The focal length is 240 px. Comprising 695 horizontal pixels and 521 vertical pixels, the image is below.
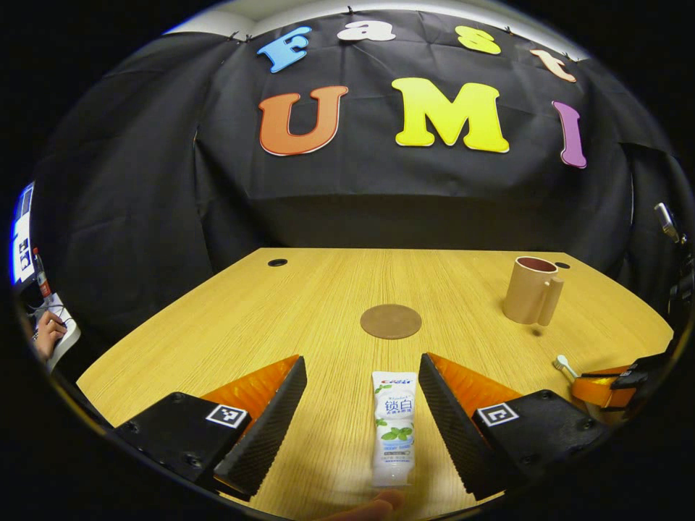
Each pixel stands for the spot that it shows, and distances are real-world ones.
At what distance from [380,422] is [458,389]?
0.334 feet

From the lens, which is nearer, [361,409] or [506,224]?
[361,409]

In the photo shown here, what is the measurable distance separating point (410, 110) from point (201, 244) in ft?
2.61

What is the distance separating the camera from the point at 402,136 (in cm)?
52.5

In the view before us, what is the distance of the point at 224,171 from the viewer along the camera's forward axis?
596 millimetres

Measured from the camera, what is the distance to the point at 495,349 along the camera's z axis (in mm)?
220

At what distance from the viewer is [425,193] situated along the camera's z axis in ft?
1.83

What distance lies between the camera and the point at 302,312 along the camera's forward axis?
0.33 m

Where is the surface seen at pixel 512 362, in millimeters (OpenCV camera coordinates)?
(187, 134, 192)

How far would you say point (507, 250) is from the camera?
579 millimetres

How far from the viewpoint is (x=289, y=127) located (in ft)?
1.81

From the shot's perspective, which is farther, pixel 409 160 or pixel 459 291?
pixel 409 160

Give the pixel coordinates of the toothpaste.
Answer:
(394,428)

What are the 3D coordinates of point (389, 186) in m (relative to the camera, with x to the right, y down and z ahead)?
(0.107, -0.220, 0.568)

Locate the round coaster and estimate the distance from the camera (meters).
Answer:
(389, 321), 0.300 meters

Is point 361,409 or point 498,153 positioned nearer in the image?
point 361,409

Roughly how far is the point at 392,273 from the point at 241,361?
13.24 inches

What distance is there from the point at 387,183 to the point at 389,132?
0.556ft

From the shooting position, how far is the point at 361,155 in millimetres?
555
